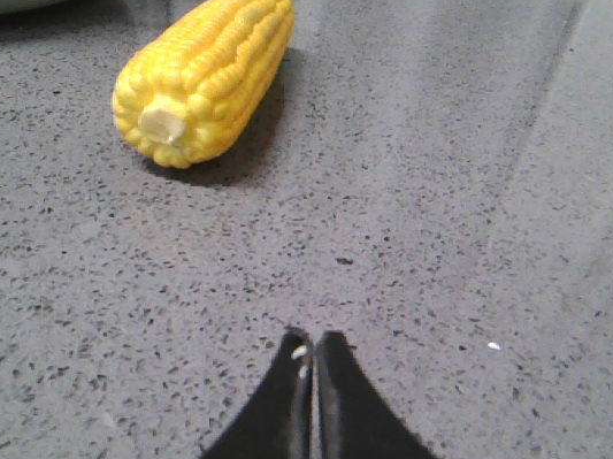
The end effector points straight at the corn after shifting 45 millimetres to the left and 42 millimetres up.
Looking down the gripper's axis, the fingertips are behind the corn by 106 millimetres.
